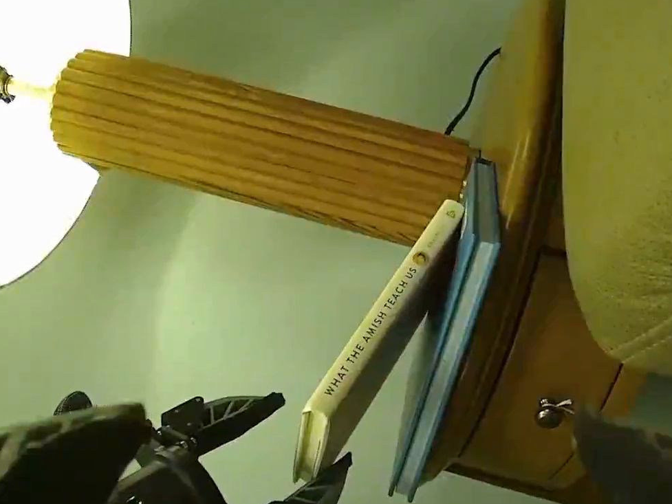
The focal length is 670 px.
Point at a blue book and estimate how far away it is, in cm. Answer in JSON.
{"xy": [448, 333], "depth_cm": 40.9}
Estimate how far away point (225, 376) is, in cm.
94.2
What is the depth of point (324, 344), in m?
0.97
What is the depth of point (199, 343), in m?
0.96
